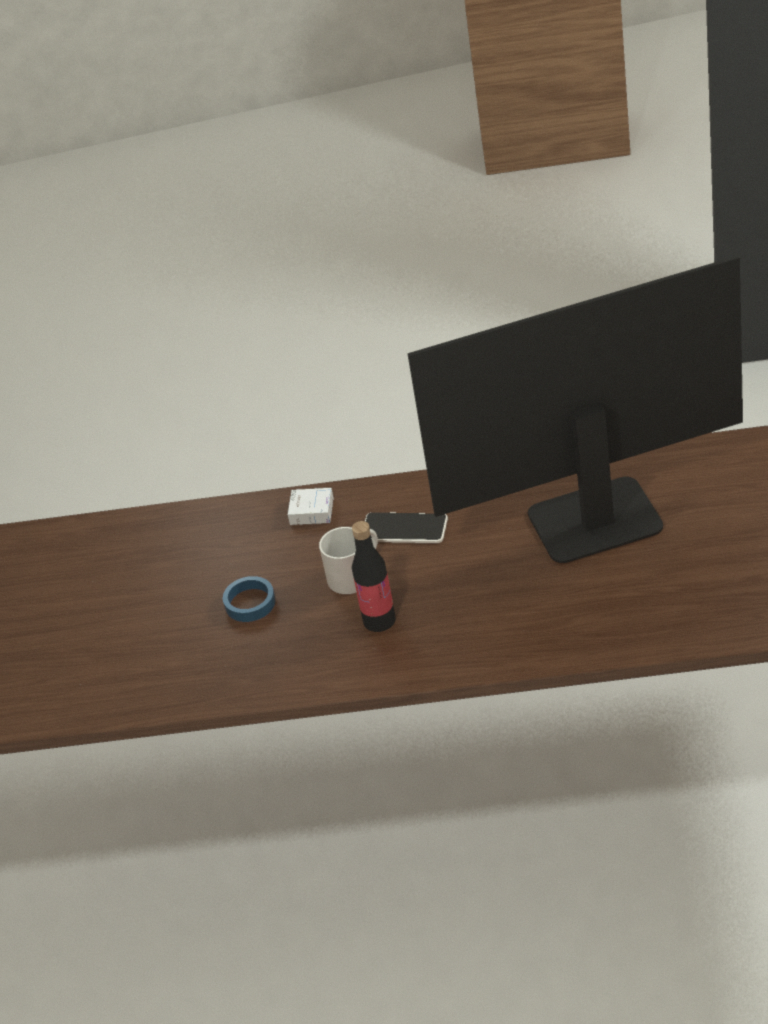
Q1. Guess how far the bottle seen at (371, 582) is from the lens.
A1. 339 cm.

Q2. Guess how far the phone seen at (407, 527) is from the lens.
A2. 365 cm.

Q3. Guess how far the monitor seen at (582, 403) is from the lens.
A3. 341 cm.

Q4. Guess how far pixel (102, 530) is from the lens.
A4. 378 cm.

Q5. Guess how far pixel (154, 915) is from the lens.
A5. 384 cm.

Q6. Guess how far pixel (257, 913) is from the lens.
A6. 381 cm.

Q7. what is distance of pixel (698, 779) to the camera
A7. 390 cm.

